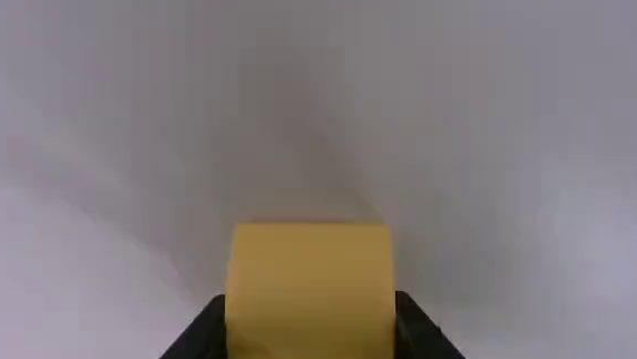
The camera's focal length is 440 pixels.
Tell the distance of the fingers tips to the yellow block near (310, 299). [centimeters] Distance is 1.8 cm.
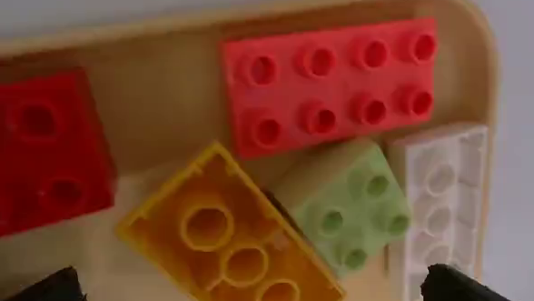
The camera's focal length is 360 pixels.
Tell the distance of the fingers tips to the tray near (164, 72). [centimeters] Distance is 6.3 cm.
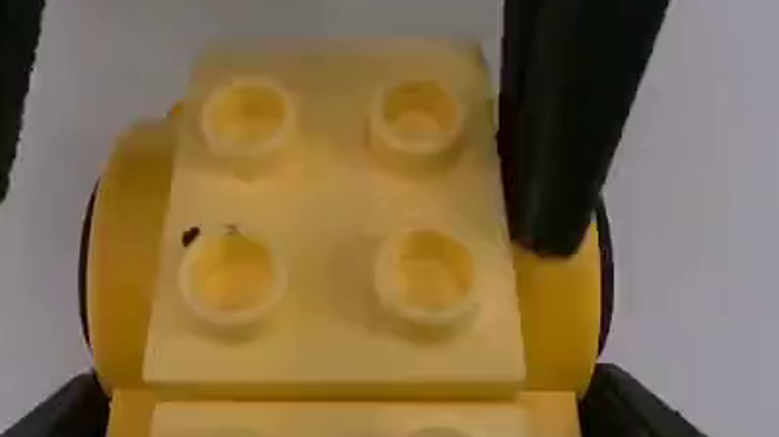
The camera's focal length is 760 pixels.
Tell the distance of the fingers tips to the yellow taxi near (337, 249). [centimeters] Distance is 3.4 cm.
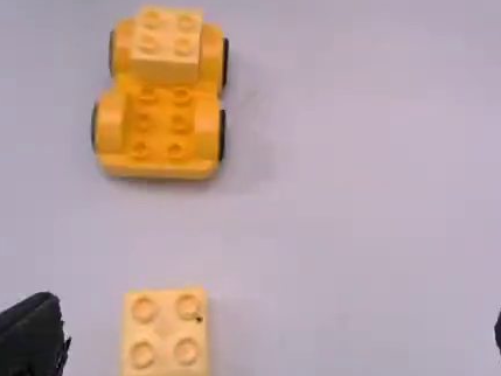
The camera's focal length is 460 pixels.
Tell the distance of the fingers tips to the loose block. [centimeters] Distance is 9.3 cm.
